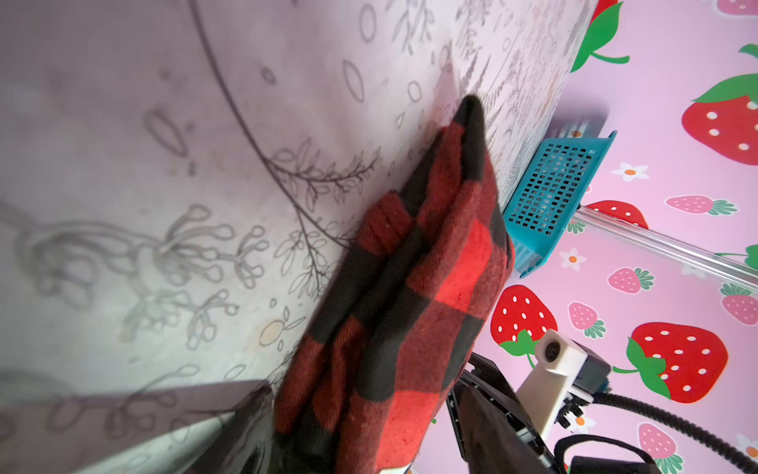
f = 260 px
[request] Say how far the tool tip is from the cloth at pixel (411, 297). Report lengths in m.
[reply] That's about 0.036 metres.
